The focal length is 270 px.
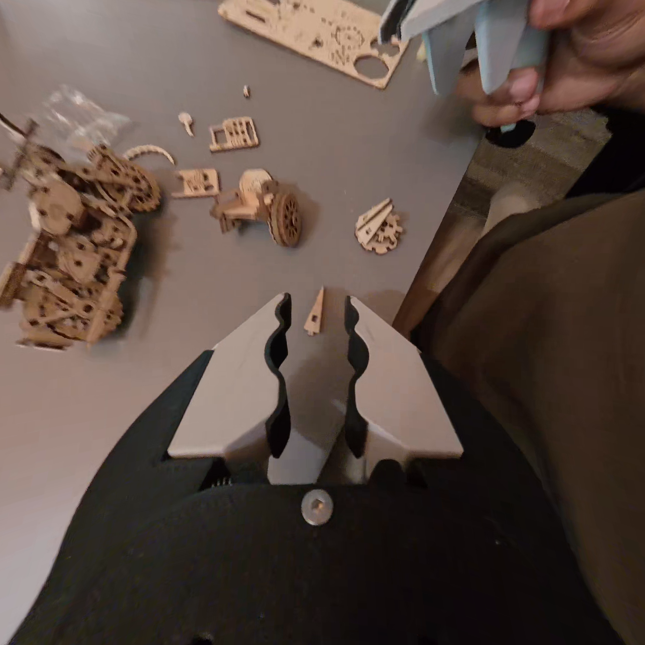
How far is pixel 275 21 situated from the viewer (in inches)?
9.87

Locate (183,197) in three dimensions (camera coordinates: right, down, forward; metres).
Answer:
(-0.100, -0.090, 0.195)

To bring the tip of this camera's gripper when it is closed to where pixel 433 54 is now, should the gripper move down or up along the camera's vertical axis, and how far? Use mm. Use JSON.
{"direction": "up", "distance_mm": 141}

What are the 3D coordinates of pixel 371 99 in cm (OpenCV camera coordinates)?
(4.3, -19.9, 24.1)

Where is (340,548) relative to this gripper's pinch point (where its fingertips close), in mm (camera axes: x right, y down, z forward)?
(3, 52, -108)

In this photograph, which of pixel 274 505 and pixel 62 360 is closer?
pixel 274 505

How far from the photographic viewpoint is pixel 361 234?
19.2 cm

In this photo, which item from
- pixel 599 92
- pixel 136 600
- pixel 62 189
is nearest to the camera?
pixel 136 600

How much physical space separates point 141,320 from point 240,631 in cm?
17.2

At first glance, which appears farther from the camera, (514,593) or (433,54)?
(433,54)

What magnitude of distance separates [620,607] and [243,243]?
24.9 centimetres

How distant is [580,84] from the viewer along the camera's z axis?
7.32 inches

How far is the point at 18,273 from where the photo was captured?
0.422 feet

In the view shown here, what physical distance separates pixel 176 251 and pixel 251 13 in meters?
0.247

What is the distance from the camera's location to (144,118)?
0.699 feet

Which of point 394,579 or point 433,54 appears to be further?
point 433,54

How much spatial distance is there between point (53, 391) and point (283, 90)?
0.919ft

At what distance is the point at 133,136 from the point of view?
0.679 ft

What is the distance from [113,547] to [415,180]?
25.8 centimetres

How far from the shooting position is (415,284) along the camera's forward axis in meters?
0.205

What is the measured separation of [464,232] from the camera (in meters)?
0.237

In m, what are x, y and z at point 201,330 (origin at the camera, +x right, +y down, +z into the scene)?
(-0.077, 0.005, 0.171)

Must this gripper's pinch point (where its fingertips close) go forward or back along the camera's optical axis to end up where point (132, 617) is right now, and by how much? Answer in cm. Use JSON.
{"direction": "back", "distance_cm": 11.4}

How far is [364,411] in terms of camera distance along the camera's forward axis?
2.85 inches

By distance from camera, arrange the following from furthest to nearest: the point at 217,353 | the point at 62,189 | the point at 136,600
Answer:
the point at 62,189 > the point at 217,353 > the point at 136,600

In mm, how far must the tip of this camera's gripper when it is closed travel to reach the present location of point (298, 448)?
89

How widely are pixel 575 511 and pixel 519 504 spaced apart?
10.3cm
